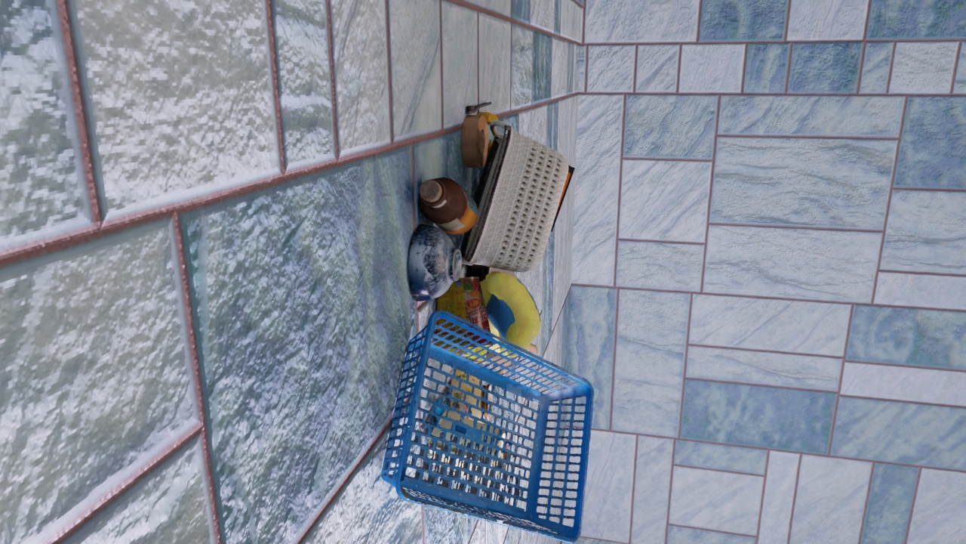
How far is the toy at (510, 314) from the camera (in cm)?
119.1
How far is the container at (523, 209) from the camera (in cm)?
117.7
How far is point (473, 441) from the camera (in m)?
0.982
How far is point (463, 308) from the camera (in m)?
1.072
